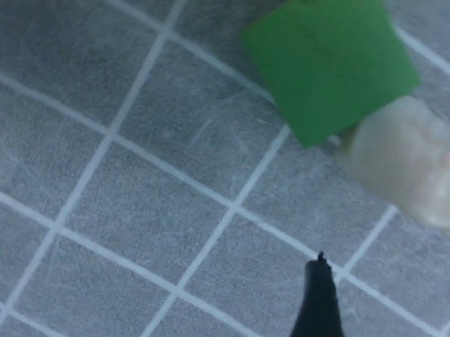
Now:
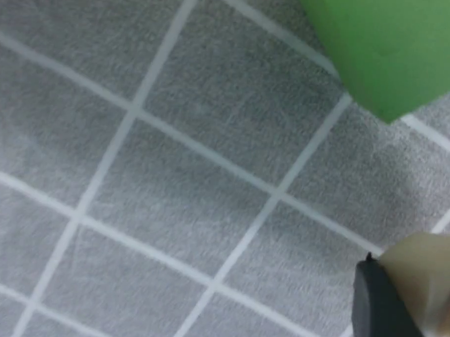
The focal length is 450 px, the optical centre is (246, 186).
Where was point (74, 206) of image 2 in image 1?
[54, 218]
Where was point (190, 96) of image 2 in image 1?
[158, 123]
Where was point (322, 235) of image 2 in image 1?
[272, 245]
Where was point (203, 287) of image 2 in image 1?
[167, 292]
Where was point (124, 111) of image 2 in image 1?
[102, 135]
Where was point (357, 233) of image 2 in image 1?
[302, 242]
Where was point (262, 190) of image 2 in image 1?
[221, 204]
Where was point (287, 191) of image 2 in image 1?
[242, 205]
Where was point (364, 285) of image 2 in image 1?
on the gripper
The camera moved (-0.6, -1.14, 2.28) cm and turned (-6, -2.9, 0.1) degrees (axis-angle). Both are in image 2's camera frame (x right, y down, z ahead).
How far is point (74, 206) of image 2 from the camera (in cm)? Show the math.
Match in image 1: (54, 218)
Lens distortion: small
Without the rotation = (54, 218) rotated by (6, 2.9, -0.1) degrees = (81, 171)
Shift in y = 171 - 206 = -35 px
Pixels from centre = 171 - 186 = -15 px
Depth = (focal length × move down - pixels from centre × move ahead) / shift = (450 × (-1.14) - (-15) × 2.28) / (-35) = (-513 - (-34.2)) / (-35) = -478.8 / (-35) = 13.7 cm
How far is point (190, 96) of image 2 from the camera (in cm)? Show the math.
Match in image 1: (158, 123)
Lens distortion: small
Without the rotation = (158, 123) rotated by (6, 2.9, -0.1) degrees = (180, 75)
Shift in y = 75 - 96 = -21 px
Pixels from centre = 75 - 186 = -111 px
Depth = (focal length × move down - pixels from centre × move ahead) / shift = (450 × (-1.14) - (-111) × 2.28) / (-21) = (-513 - (-253.08)) / (-21) = -259.92 / (-21) = 12.4 cm
